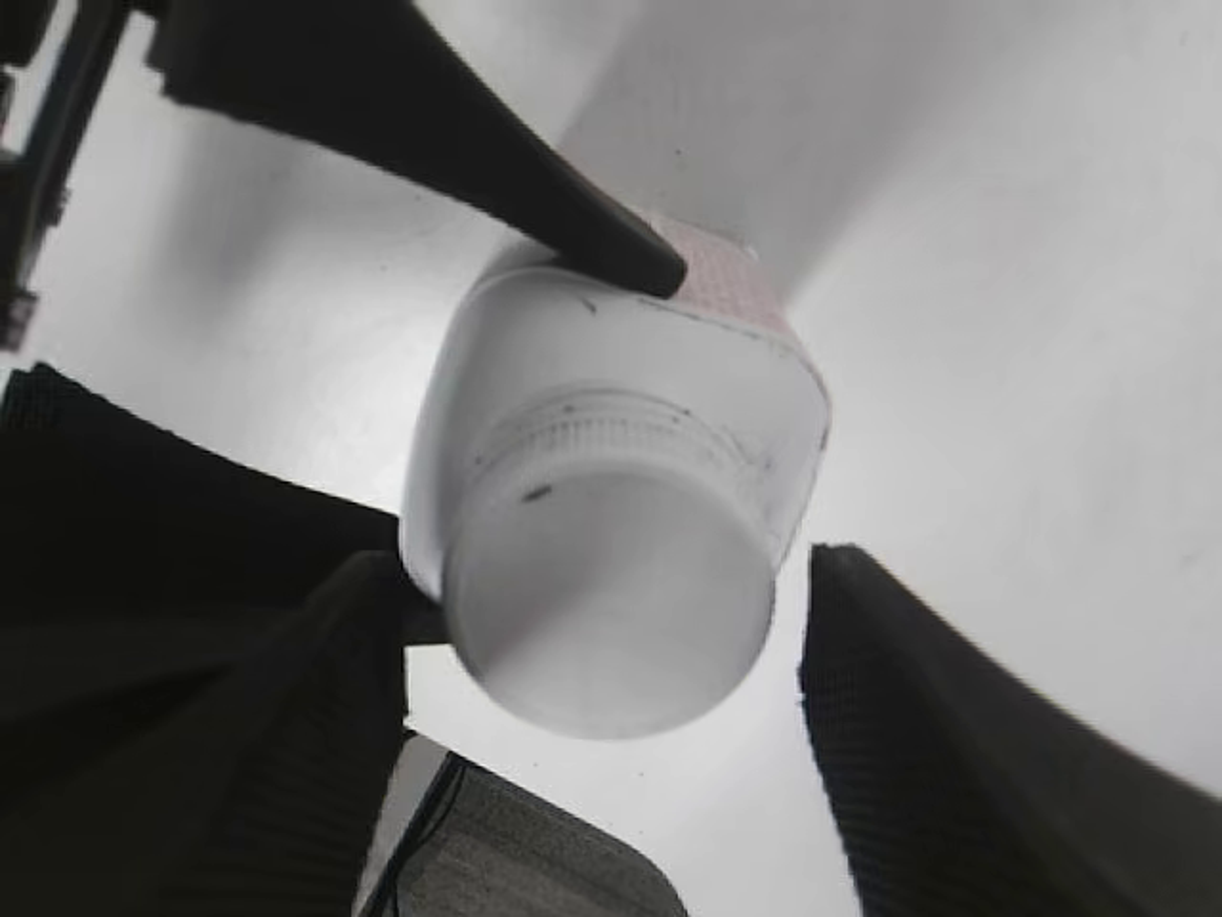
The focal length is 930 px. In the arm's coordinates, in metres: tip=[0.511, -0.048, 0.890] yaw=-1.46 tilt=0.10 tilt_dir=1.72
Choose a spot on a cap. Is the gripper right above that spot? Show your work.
Cap: at (608, 595)
Going straight down, the gripper lands at: (606, 620)
Gap right in the picture ≈ 0.001 m
Gap up in the picture ≈ 0.012 m
Picture right, in the arm's axes = (cos(yaw), sin(yaw)) = (cos(-1.46), sin(-1.46)) = (0.111, -0.994)
Picture up, in the arm's axes = (-sin(yaw), cos(yaw)) = (0.994, 0.111)
Move = gap right × picture right + gap up × picture up = 0.001 × (0.111, -0.994) + 0.012 × (0.994, 0.111) = (0.012, 0.000) m
Goal = tip + move = (0.511, -0.048) + (0.012, 0.000) = (0.523, -0.048) m
Distance to move = √(0.012² + 0.000²) = 0.012 m
Lined up (within 0.02 m)? 0.012 < 0.02, so yes
